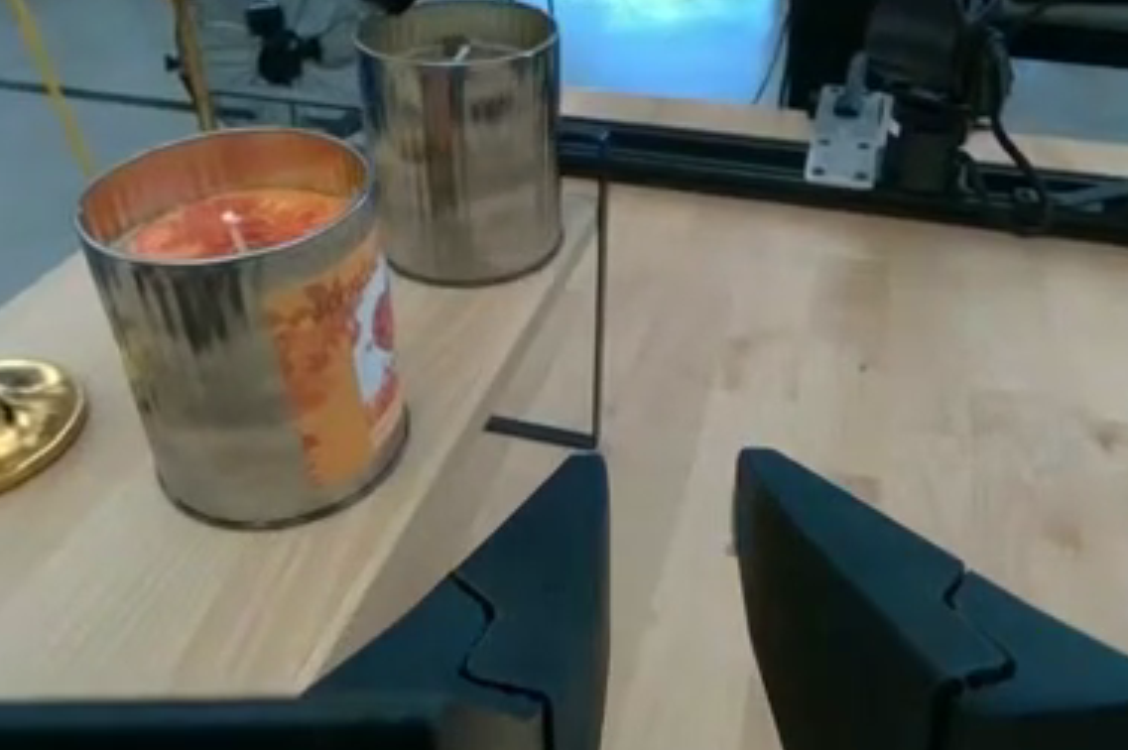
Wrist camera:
how long the silver tin at (257, 325) is? Use a full sentence. Measured end to end, the silver tin at (257, 325) is approximately 114mm.
Give your best guess for how wide the silver tin at (257, 325) is. Use a full sentence. The silver tin at (257, 325) has a width of 70mm.
